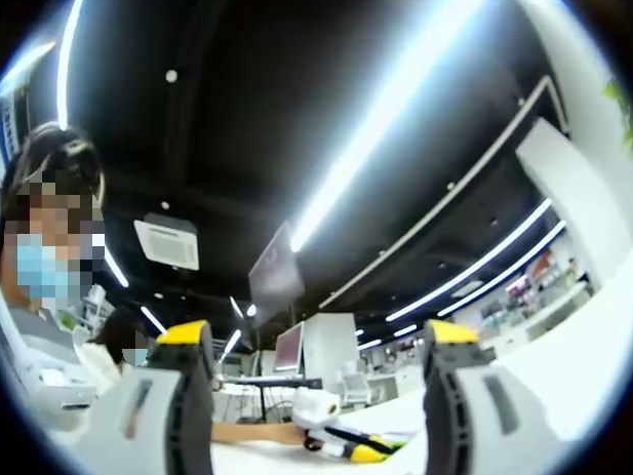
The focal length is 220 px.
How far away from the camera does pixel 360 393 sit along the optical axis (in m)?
2.474

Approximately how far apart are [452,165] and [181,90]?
3.043m

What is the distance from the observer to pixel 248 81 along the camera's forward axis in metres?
1.358

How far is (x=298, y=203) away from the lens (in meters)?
2.426

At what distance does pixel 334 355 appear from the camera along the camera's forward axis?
4.009 meters

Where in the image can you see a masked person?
[51,267]

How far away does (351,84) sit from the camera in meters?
1.481

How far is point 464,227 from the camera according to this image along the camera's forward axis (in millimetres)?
2912

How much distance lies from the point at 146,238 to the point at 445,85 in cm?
385.7

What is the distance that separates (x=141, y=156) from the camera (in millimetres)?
1593

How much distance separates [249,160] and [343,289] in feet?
9.286

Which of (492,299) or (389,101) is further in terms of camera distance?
(492,299)

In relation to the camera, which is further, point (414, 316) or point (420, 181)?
point (414, 316)

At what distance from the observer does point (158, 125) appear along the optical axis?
1.434 meters

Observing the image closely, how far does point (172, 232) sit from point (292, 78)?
82.83 inches

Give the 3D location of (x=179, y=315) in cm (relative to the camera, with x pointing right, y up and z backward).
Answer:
(-337.0, -193.9, -425.0)

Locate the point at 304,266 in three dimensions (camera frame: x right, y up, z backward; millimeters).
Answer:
(-192, -448, -3334)
